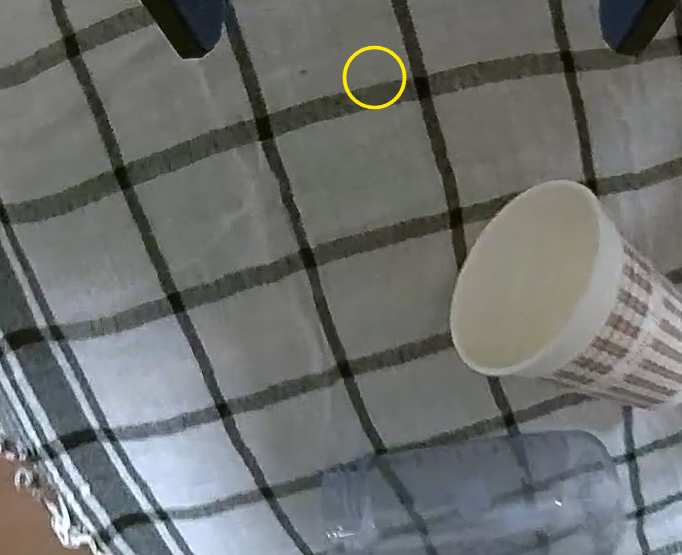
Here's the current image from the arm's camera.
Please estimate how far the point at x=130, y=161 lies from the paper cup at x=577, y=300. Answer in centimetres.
16 cm.
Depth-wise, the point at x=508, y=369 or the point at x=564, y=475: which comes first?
The point at x=508, y=369.
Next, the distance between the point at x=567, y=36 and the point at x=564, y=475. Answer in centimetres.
18 cm.
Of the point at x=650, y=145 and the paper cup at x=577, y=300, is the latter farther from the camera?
No.
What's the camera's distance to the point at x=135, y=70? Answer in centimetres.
20 cm.
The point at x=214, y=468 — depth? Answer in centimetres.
27 cm.
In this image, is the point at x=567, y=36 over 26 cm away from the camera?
No.
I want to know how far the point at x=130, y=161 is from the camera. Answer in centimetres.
21 cm.
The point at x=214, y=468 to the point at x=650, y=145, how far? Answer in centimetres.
24 cm.
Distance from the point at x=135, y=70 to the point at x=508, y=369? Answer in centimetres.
17 cm.
